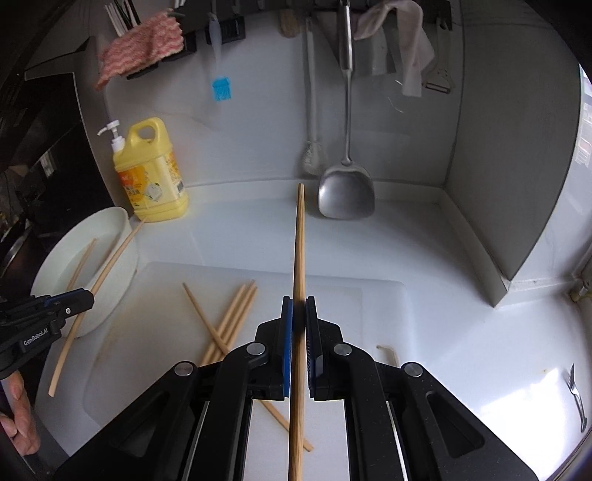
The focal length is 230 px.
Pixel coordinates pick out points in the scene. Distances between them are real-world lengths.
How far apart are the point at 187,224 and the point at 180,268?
13.8 cm

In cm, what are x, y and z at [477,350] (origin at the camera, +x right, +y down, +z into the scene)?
(22.3, 12.1, 19.6)

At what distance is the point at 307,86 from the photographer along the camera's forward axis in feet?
1.021

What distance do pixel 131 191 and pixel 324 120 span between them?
0.409 m

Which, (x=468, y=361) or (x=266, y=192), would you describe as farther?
(x=266, y=192)

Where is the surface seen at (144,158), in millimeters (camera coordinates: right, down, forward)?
(-283, -175, 325)

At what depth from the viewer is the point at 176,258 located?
0.343m

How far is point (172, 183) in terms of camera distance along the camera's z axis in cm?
38.3

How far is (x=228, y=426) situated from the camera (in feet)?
0.137

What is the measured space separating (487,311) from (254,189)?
472mm

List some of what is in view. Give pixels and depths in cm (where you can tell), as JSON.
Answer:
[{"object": "small fork", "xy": [575, 396]}, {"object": "hanging steel spatula", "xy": [346, 196], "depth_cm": 36.0}]

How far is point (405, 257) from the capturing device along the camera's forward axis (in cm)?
31.7

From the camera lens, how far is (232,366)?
0.065m

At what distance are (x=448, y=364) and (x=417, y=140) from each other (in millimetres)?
378

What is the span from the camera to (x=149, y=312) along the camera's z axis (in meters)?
0.256

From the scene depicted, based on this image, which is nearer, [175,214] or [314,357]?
[314,357]

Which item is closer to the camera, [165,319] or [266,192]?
[165,319]

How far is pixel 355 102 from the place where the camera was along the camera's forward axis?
1.045 feet
